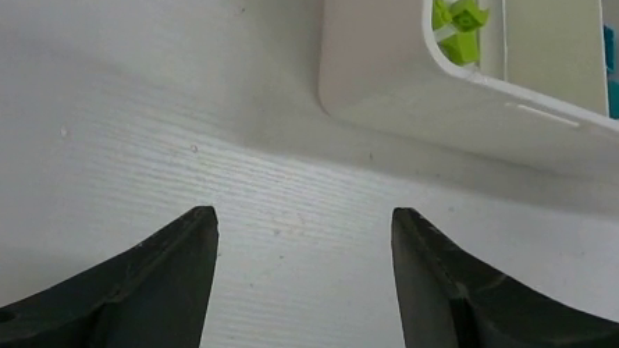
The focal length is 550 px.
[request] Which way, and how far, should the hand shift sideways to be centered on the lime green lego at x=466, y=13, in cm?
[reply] 8.1 centimeters right
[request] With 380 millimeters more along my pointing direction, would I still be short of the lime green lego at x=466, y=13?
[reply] no
